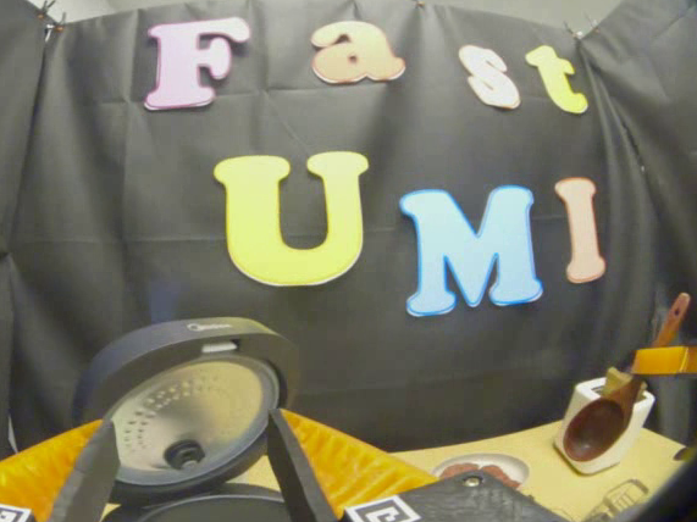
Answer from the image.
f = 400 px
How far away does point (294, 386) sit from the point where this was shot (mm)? 391
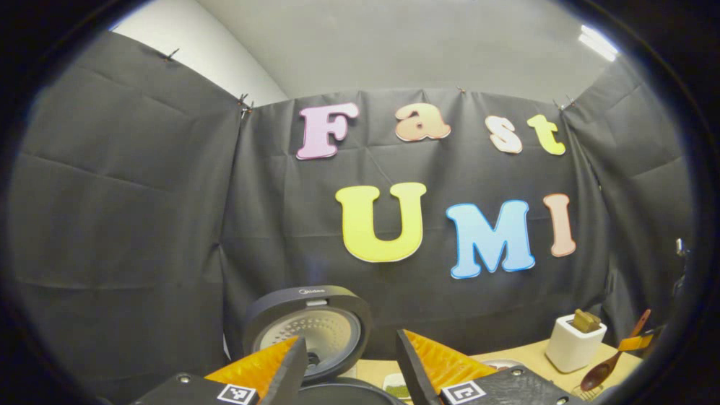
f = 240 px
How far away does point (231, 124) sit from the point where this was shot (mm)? 1085
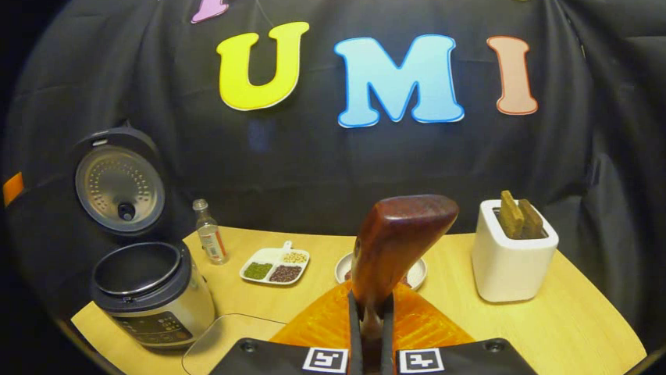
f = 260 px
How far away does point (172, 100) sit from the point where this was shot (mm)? 775
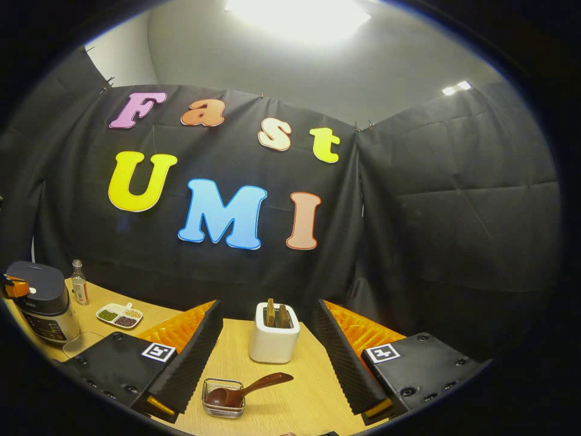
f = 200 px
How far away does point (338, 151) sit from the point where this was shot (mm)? 1140
